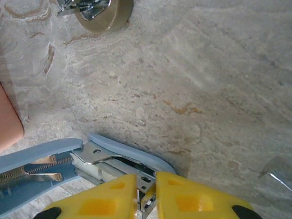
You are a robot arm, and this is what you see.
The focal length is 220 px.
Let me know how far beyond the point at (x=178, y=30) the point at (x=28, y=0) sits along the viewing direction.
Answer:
Around 1.8 inches
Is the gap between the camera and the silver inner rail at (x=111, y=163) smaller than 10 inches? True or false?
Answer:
True
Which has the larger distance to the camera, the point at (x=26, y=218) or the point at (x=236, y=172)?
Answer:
The point at (x=26, y=218)
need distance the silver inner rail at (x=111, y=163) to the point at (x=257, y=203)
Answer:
Around 2.5 inches
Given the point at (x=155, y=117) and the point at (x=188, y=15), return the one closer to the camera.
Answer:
The point at (x=188, y=15)
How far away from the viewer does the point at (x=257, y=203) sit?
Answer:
Around 3.2 inches
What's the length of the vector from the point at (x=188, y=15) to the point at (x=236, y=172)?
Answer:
Around 2.3 inches
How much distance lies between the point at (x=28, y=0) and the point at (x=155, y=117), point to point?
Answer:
Around 3.8 inches
